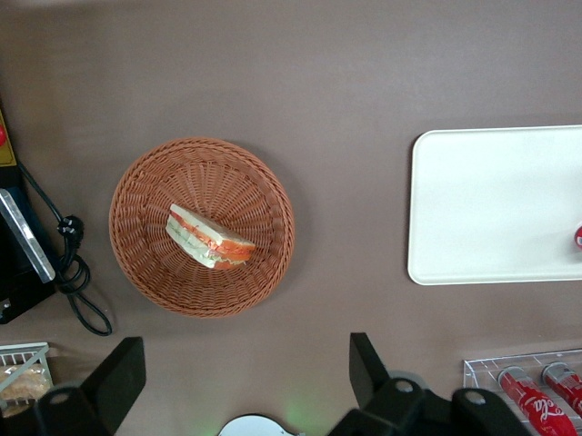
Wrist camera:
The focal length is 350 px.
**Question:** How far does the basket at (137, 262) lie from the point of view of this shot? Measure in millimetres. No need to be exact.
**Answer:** 581

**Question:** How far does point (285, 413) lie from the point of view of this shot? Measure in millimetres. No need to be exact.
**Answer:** 702

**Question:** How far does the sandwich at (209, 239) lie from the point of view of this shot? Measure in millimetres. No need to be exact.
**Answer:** 493

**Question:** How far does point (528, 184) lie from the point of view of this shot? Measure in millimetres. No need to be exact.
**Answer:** 585

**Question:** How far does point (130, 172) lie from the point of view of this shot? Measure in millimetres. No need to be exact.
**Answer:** 534

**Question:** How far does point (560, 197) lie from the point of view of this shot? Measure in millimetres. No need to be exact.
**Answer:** 590

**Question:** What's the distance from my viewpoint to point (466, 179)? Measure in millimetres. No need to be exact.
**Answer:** 585

